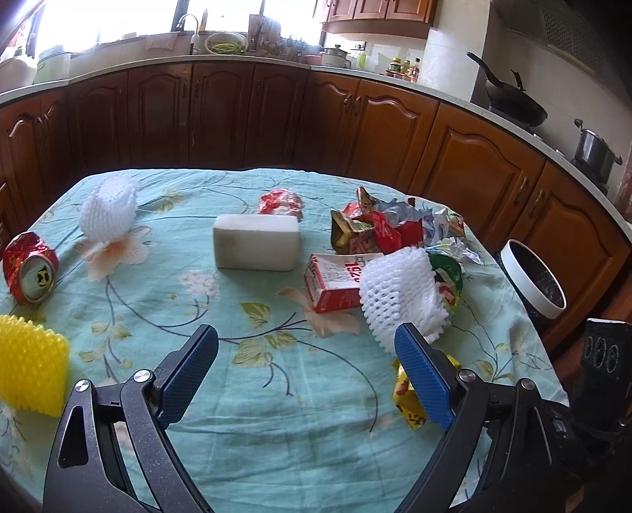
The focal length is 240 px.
Looking through the camera, the spot at pixel (307, 134) is about 1400 millimetres away.
Depth-wise, of the spot at pixel (469, 103) and the spot at pixel (268, 406), the nearer is the spot at pixel (268, 406).
The spot at pixel (249, 399) lies at roughly 147 millimetres from the camera.
Measured from the camera, the closer of the spot at pixel (164, 185) and the spot at pixel (233, 73) is the spot at pixel (164, 185).
Straight-line distance, the spot at pixel (233, 73) to the spot at pixel (268, 406): 1458 millimetres.
